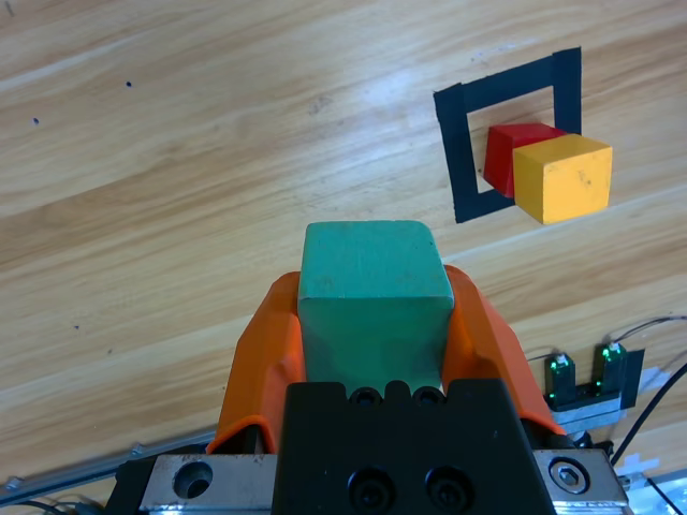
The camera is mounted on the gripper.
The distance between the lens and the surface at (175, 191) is 30 cm.
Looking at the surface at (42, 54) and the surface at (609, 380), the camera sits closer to the surface at (42, 54).
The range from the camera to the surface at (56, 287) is 33 cm.
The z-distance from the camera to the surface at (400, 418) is 7 cm.
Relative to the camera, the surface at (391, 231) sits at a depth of 13 cm.
